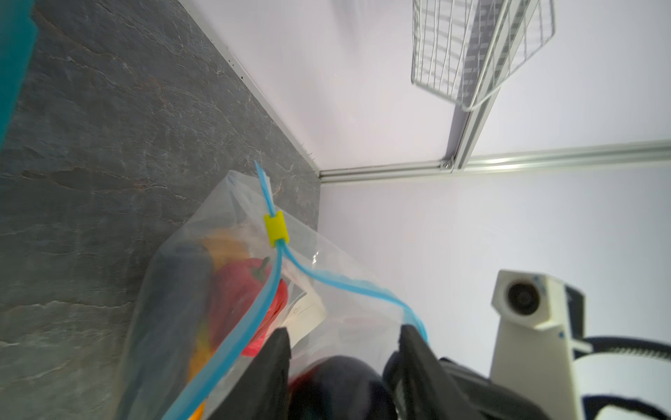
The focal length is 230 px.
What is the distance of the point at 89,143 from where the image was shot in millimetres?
187

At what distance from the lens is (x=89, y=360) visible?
0.18 metres

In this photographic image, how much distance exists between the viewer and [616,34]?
0.31 metres

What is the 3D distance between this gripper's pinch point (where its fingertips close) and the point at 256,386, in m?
0.04

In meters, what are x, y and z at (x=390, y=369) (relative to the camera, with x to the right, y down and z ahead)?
(0.024, 0.071, 0.110)

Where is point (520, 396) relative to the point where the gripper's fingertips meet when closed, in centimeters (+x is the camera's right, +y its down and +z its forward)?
(8.9, 3.6, 2.1)

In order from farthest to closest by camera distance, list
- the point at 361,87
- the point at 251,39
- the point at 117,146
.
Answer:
the point at 361,87 > the point at 251,39 > the point at 117,146

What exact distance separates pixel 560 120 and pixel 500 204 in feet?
0.68

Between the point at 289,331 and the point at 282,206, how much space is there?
0.26 m

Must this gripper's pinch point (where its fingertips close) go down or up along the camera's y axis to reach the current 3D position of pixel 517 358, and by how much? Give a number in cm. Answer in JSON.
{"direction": "down", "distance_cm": 4.0}

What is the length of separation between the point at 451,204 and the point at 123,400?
67.9cm

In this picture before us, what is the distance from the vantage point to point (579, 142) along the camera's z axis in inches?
21.35

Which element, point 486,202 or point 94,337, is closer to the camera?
point 94,337

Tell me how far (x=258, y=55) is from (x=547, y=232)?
718mm

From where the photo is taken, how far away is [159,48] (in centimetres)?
24.5

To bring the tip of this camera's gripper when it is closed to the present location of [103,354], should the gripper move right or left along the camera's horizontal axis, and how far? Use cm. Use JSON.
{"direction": "left", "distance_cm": 19.1}

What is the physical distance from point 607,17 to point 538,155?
13.67 inches

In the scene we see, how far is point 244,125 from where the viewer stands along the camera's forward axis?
1.224ft

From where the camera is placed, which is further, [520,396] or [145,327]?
[145,327]

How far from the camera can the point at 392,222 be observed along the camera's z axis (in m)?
0.67

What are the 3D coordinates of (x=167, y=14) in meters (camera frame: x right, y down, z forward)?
(-0.187, -0.195, 0.256)

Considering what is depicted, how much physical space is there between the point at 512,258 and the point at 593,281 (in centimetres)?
15.6

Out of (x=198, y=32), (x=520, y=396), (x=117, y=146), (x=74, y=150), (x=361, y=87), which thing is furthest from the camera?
(x=361, y=87)

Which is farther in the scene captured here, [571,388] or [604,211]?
[604,211]

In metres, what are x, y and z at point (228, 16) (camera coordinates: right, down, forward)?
(-0.154, -0.245, 0.324)

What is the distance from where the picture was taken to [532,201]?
0.59 meters

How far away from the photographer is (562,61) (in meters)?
0.35
